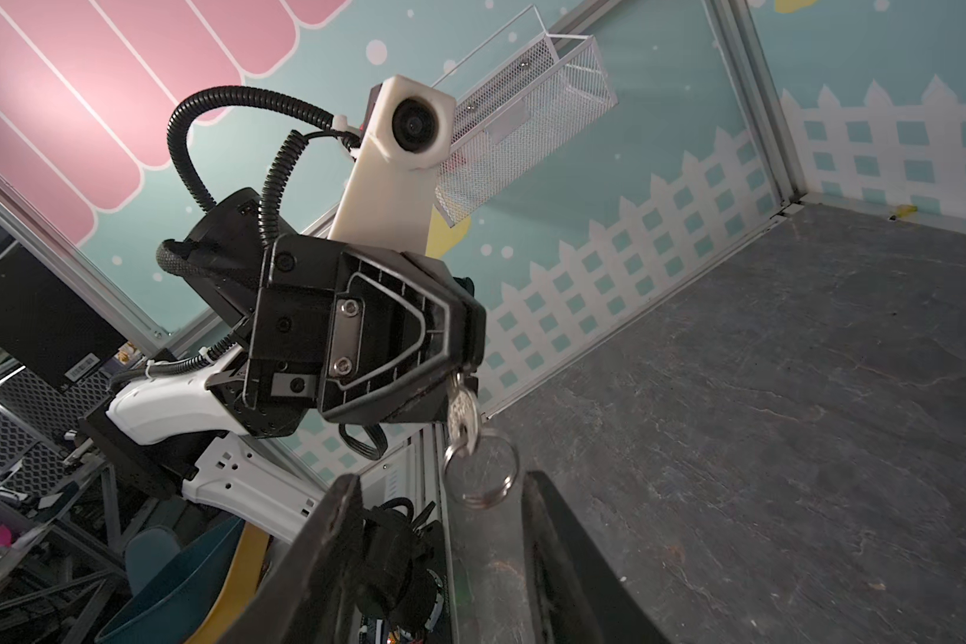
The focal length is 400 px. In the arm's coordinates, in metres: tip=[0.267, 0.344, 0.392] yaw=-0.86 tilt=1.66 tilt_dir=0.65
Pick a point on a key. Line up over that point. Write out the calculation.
Key: pixel (462, 417)
Spot straight below the gripper: below the picture
Offset right in the picture ≈ 0.007 m
Offset up in the picture ≈ 0.025 m
Picture right, in the arm's axes = (cos(yaw), sin(yaw)) = (cos(-0.86), sin(-0.86)) = (0.652, -0.758)
Picture up, in the arm's axes = (-sin(yaw), cos(yaw)) = (0.758, 0.652)
Move = offset right * picture right + offset up * picture up = 0.007 * (0.652, -0.758) + 0.025 * (0.758, 0.652) = (0.024, 0.011) m
Target = tip + move = (0.267, 0.344) + (0.024, 0.011) = (0.291, 0.355) m
Length of the move = sqrt(0.024^2 + 0.011^2) = 0.026 m
Already lined up (within 0.02 m)? 0.026 >= 0.02, so no
